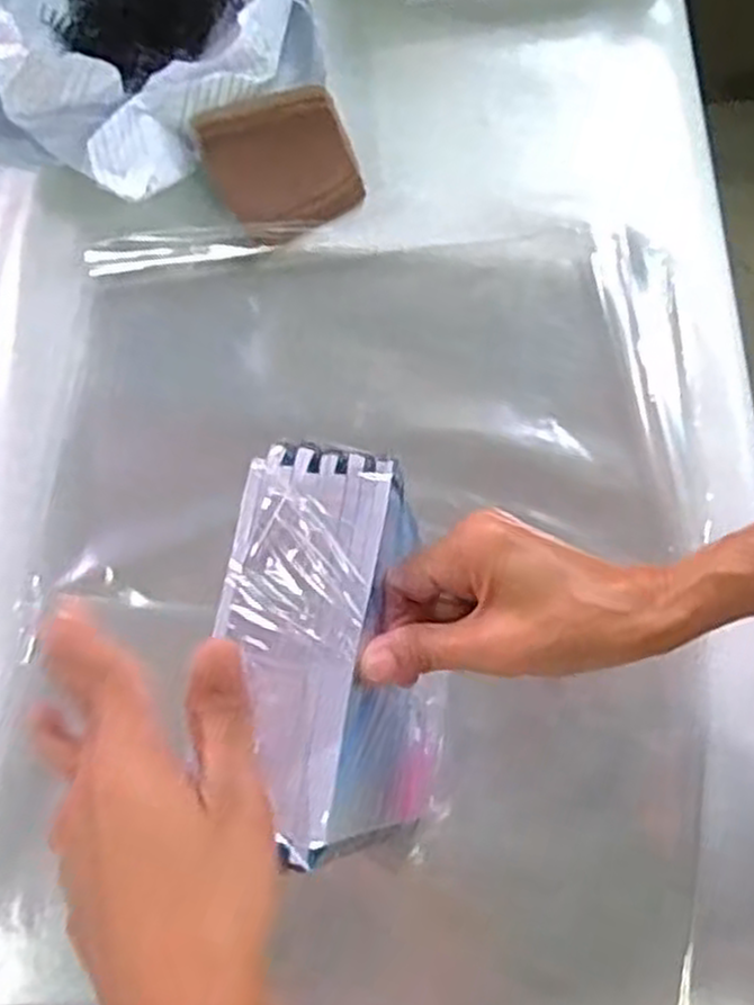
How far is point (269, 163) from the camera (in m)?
0.576
